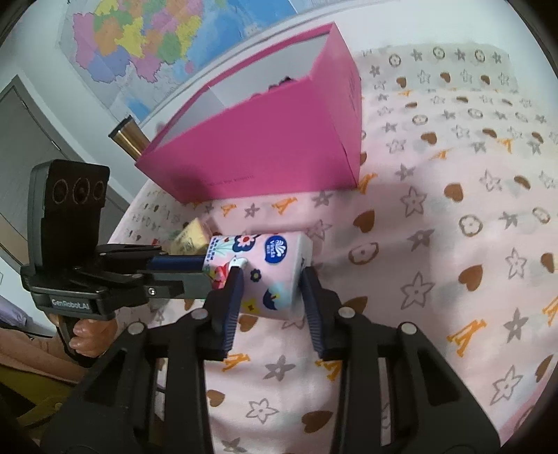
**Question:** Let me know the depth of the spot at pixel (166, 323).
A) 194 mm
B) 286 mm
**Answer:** A)

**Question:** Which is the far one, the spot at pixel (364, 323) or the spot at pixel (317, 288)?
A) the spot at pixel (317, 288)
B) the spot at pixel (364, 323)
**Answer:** A)

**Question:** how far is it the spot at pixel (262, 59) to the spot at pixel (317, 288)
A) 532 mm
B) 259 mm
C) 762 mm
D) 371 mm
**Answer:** D)

